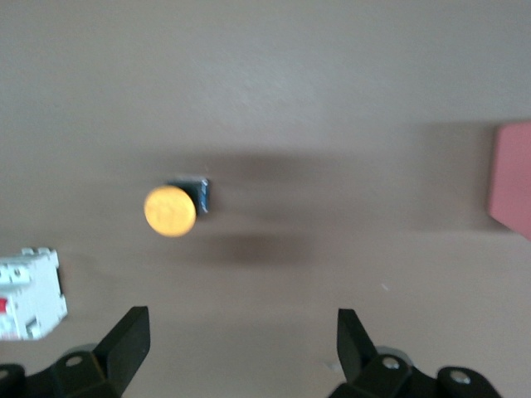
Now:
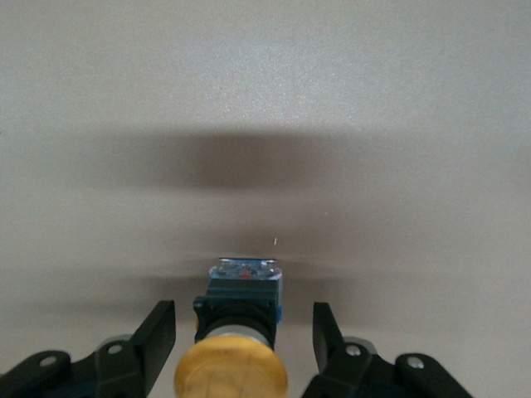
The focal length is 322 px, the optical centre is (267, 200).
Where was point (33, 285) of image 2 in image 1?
[68, 192]
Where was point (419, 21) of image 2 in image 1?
[274, 49]
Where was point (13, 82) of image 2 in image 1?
[62, 78]
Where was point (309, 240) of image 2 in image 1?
[221, 166]
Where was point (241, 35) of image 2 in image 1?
[182, 55]
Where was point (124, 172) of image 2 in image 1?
[121, 127]
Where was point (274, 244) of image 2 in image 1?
[205, 169]
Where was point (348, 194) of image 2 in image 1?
[242, 140]
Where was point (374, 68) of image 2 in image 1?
[252, 73]
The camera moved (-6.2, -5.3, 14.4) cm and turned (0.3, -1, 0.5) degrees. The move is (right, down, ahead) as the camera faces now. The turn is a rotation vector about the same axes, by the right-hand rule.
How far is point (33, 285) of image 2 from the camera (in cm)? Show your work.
Same point in image 1: (68, 192)
Lens distortion: small
Without the rotation = (68, 192) rotated by (-0.3, 1, -0.5) degrees = (76, 195)
Disparity in y = 195 - 285 = -90 px
Pixels from centre = 195 - 200 = -5 px
Depth = (focal length * move down - pixels from centre * move ahead) / disparity = (322 * (-5.3) - (-5) * 14.4) / (-90) = (-1706.6 - (-72)) / (-90) = -1634.6 / (-90) = 18.2 cm
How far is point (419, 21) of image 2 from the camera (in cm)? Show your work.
Same point in image 1: (274, 49)
Lens distortion: small
Without the rotation = (274, 49) rotated by (-0.3, 1, -0.5) degrees = (278, 51)
Disparity in x = 278 - 419 = -141 px
Pixels from centre = 278 - 267 = 11 px
Depth = (focal length * move right - pixels from centre * move ahead) / disparity = (322 * (-6.2) - 11 * 14.4) / (-141) = (-1996.4 - 158.4) / (-141) = -2154.8 / (-141) = 15.3 cm
